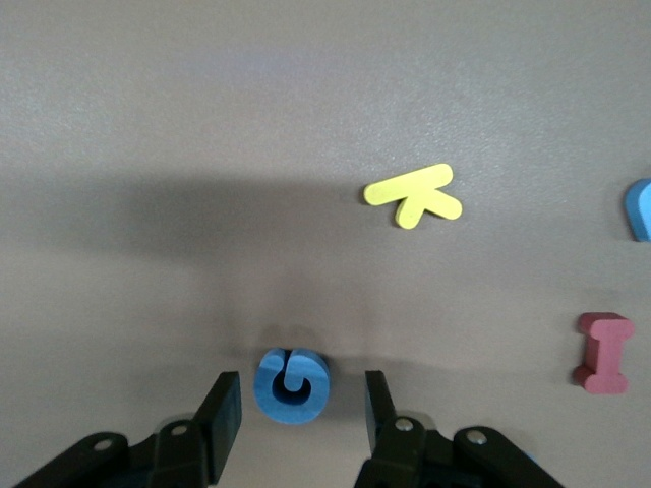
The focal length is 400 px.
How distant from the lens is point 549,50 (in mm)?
146

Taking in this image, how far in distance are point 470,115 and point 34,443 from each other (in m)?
0.231

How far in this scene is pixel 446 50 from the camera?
0.146 meters

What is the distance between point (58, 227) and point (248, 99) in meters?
0.093

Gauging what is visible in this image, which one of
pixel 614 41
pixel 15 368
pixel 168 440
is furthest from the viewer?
pixel 15 368

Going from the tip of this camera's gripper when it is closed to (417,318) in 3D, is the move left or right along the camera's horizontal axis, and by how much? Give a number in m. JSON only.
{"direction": "right", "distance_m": 0.048}

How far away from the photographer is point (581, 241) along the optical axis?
0.157m

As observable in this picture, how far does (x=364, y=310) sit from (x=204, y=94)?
0.105m

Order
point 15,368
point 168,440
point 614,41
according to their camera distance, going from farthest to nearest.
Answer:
point 15,368 > point 614,41 > point 168,440

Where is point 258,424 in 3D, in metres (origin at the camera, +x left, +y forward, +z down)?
(0.030, 0.171, 0.078)

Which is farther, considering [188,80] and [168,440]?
[188,80]

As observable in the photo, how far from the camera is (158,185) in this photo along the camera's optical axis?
155 mm

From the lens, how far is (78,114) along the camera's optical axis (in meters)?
0.150

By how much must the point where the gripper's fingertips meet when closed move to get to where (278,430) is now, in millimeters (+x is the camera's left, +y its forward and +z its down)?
(11, 7, 21)

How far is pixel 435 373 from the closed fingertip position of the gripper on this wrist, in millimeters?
57

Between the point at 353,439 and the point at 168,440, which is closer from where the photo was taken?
the point at 168,440

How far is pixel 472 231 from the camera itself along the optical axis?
6.16 inches

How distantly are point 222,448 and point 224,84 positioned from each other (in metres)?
0.131

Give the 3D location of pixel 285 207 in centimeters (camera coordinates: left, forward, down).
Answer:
(1.7, 15.6, -1.5)

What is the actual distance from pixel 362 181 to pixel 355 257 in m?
0.030

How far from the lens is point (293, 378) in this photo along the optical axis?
15.7 cm

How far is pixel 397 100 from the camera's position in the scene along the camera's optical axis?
149mm

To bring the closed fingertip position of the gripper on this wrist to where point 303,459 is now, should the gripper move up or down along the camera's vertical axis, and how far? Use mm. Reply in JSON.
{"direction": "down", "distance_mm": 35}

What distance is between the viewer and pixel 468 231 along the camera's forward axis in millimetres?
157

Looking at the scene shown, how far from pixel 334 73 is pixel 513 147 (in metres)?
0.074

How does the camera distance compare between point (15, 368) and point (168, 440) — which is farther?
point (15, 368)

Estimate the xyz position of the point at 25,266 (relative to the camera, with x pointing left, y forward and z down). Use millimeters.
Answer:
(124, 160, 9)
